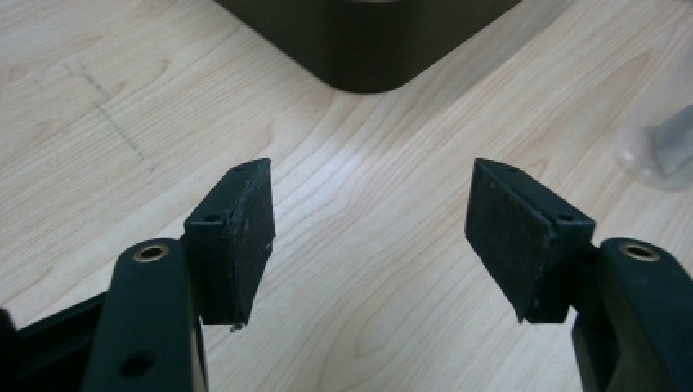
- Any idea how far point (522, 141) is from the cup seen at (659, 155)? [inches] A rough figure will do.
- About 3 in.
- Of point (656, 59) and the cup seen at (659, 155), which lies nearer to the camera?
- I'd say the cup seen at (659, 155).
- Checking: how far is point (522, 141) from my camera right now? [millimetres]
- I'd estimate 215 mm.
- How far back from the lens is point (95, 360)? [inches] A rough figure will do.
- Looks like 2 in.
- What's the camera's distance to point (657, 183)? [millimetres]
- Point (657, 183) sits about 198 mm away.
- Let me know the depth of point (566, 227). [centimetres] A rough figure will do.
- 7 cm from the camera.
